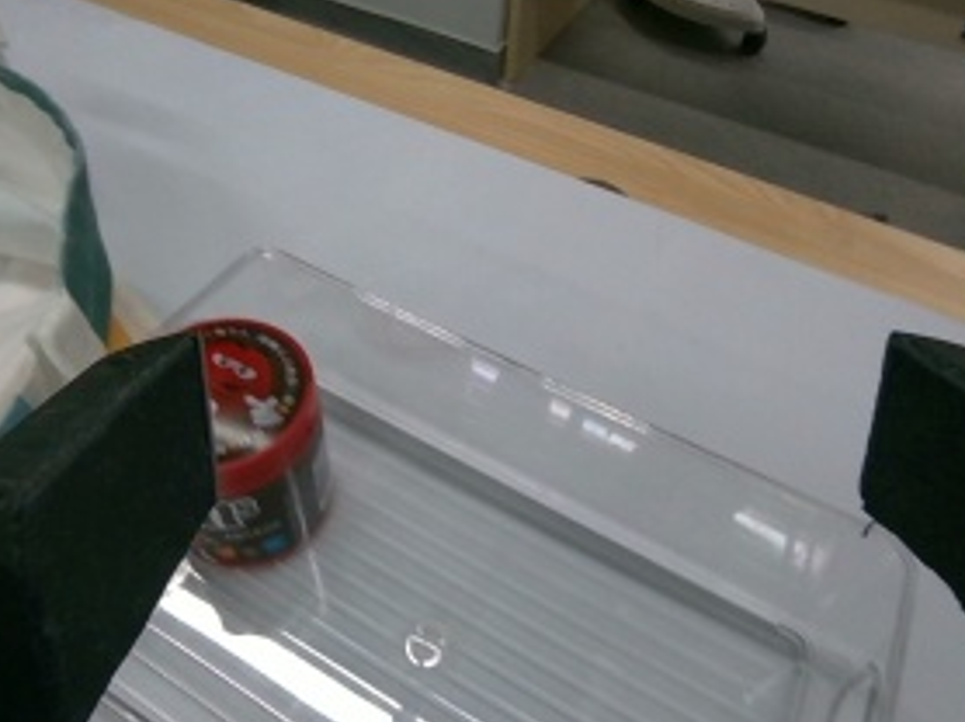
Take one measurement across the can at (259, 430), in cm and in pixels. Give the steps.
Real size: about 9.0 cm
Endpoints: (256, 320), (263, 559)
Apparent size = sqrt((263 - 256)^2 + (559 - 320)^2) = 239 px
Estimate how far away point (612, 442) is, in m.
0.341
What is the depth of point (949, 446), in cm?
8.0
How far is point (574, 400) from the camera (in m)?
0.355
